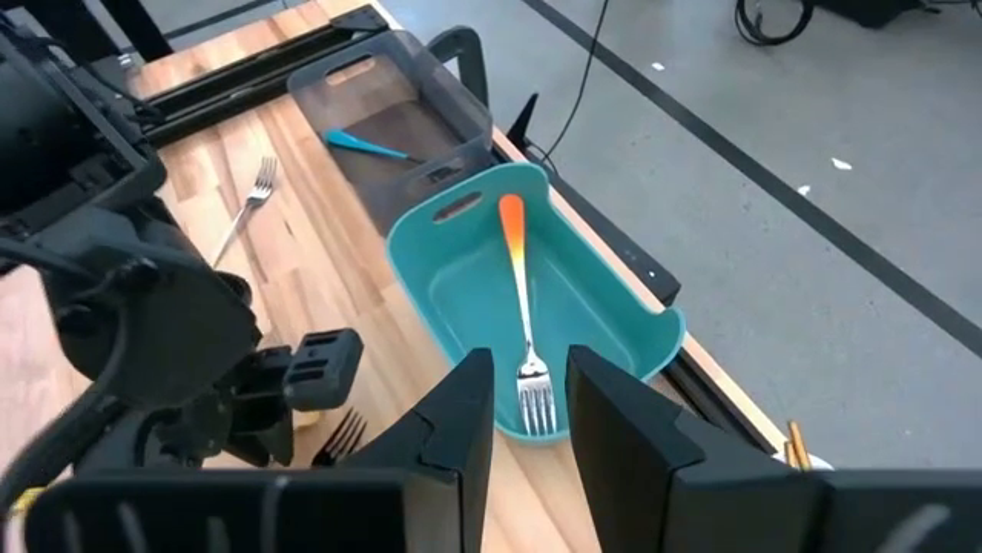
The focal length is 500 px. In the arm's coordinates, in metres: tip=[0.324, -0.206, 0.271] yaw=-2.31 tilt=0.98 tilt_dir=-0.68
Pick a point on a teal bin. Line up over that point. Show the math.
Teal bin: pixel (461, 292)
Going straight down, the gripper lands at: (542, 541)
Offset right in the image ~ -0.060 m
Offset up in the image ~ 0.195 m
Image right, in the arm's axes = (cos(yaw), sin(yaw)) = (cos(-2.31), sin(-2.31)) = (-0.674, -0.739)
Image up, in the arm's axes = (-sin(yaw), cos(yaw)) = (0.739, -0.674)
Move = offset right * image right + offset up * image up = -0.060 * (-0.674, -0.739) + 0.195 * (0.739, -0.674) = (0.185, -0.087) m
New position = tip + move = (0.324, -0.206) + (0.185, -0.087) = (0.509, -0.293) m
Length of the move = sqrt(0.185**2 + (-0.087)**2) = 0.204 m
Lined up to begin with (within 0.02 m)? 0.204 >= 0.02, so no
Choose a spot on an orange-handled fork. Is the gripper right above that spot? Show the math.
Orange-handled fork: pixel (519, 292)
Going straight down, the gripper lands at: (542, 541)
Offset right in the image ~ -0.008 m
Offset up in the image ~ 0.177 m
Image right, in the arm's axes = (cos(yaw), sin(yaw)) = (cos(-2.31), sin(-2.31)) = (-0.674, -0.739)
Image up, in the arm's axes = (-sin(yaw), cos(yaw)) = (0.739, -0.674)
Move = offset right * image right + offset up * image up = -0.008 * (-0.674, -0.739) + 0.177 * (0.739, -0.674) = (0.136, -0.113) m
New position = tip + move = (0.324, -0.206) + (0.136, -0.113) = (0.460, -0.319) m
Length of the move = sqrt(0.136**2 + (-0.113)**2) = 0.177 m
Lined up (within 0.02 m)? 0.177 >= 0.02, so no
